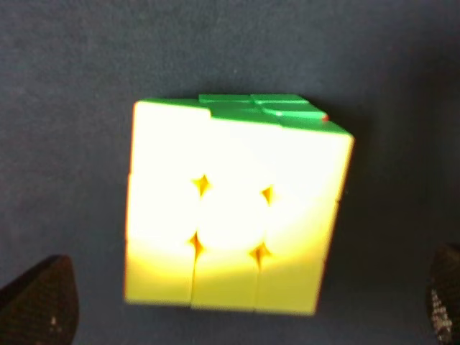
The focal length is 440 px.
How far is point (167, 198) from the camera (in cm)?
11.8
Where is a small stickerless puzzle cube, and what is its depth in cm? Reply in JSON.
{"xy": [237, 176], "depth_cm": 11.7}
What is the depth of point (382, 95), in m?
0.175
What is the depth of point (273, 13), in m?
0.162
